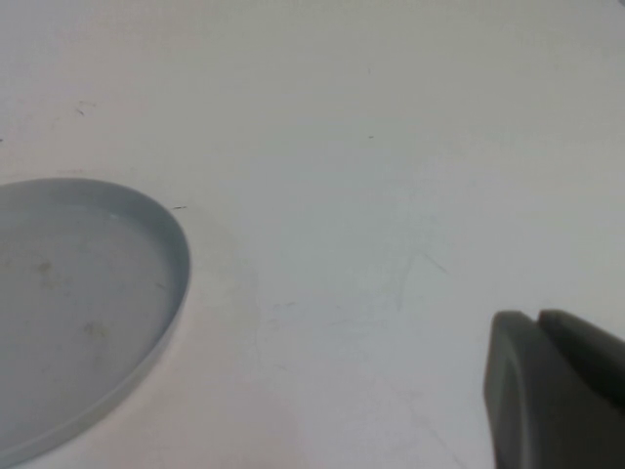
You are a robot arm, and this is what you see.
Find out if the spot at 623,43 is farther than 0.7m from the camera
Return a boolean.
False
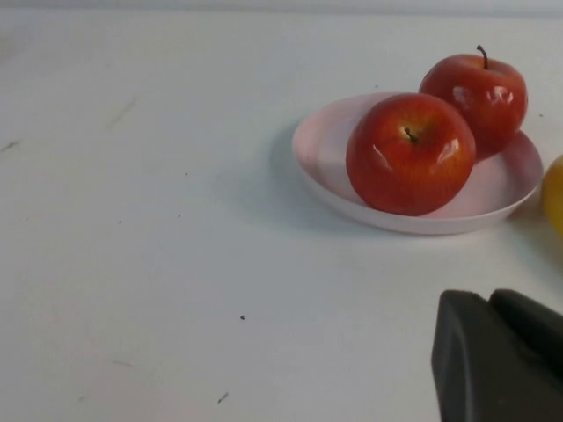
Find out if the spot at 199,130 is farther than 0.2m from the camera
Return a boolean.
True
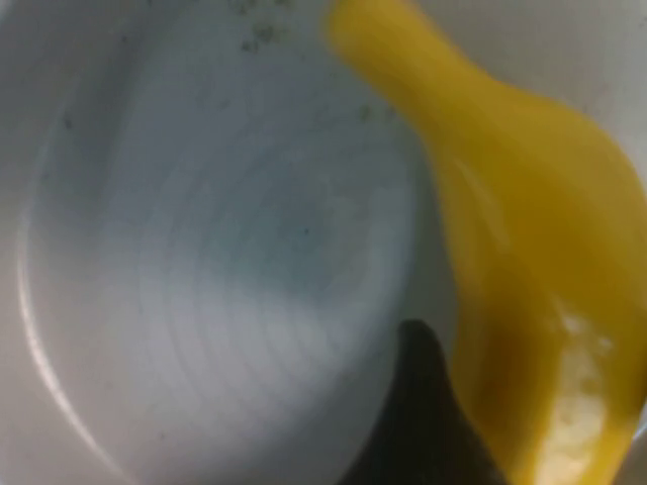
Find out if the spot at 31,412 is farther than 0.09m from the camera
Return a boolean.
True
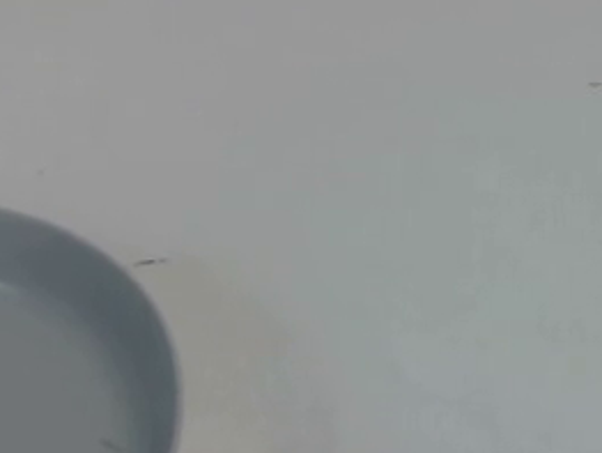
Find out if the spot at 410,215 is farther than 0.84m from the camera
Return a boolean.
False
